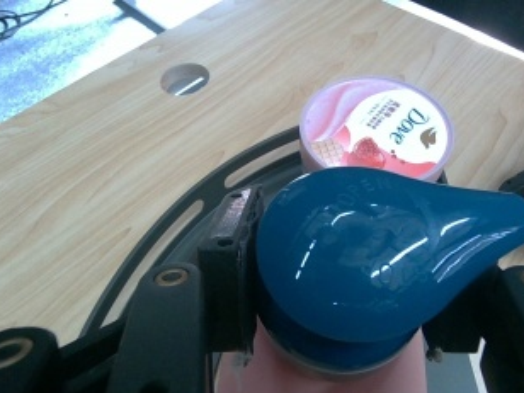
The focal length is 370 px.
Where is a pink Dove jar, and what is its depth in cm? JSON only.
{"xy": [373, 123], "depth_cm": 23.3}
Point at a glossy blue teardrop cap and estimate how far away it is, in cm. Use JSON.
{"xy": [378, 240], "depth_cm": 7.2}
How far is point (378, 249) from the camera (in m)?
0.071
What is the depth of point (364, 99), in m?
0.245
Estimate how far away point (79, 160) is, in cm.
31.8
